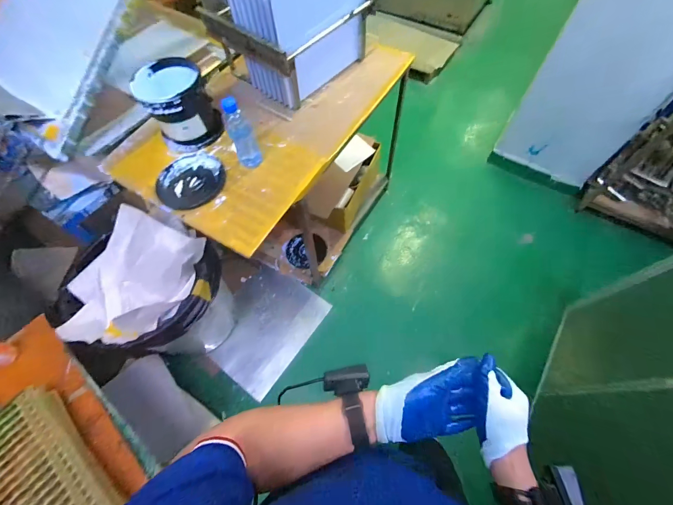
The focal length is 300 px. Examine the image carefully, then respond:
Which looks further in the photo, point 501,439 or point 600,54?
point 600,54

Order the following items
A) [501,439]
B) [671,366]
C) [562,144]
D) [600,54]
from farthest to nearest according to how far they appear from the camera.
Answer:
[562,144] → [600,54] → [671,366] → [501,439]

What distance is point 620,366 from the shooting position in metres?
1.108

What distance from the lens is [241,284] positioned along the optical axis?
1.653 m

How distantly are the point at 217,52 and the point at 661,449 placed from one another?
6.262 ft

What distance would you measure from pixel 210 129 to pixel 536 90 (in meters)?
1.681

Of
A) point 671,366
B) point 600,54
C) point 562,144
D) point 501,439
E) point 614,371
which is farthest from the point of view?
point 562,144

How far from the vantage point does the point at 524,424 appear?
425 millimetres

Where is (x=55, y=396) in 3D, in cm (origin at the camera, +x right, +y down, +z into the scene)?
(-72.8, 37.4, 77.5)

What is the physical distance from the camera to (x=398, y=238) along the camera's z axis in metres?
1.808

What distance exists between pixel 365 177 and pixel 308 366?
1.016m

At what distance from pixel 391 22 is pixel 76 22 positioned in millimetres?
1911

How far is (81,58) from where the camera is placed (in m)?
1.271

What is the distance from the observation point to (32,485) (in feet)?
2.223

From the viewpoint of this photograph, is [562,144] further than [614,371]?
Yes

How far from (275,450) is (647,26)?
6.511 feet

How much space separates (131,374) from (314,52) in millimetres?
1437

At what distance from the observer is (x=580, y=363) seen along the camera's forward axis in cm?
125.4

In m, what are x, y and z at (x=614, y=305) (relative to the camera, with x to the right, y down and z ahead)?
(1.073, 0.205, 1.155)

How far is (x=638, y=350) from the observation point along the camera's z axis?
41.32 inches

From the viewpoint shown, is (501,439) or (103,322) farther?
(103,322)

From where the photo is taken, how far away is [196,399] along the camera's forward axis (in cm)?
124.0

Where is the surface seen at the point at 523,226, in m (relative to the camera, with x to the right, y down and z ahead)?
(1.294, -0.180, 2.072)
